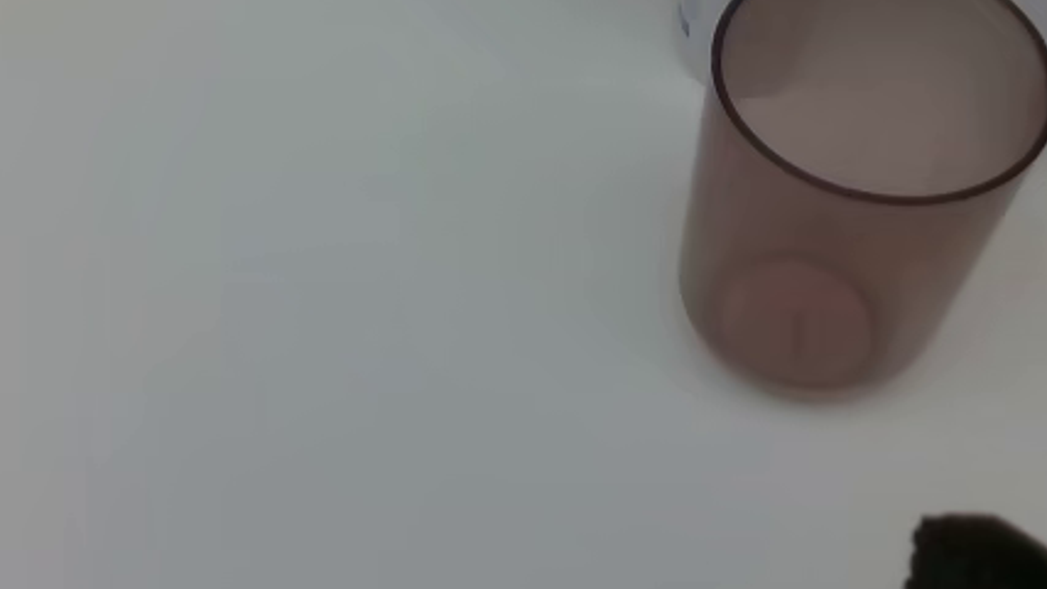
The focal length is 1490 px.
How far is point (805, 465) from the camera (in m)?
0.37
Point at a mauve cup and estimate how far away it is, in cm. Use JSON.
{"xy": [881, 109], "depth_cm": 36.8}
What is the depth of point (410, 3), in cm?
46.7
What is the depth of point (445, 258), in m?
0.41
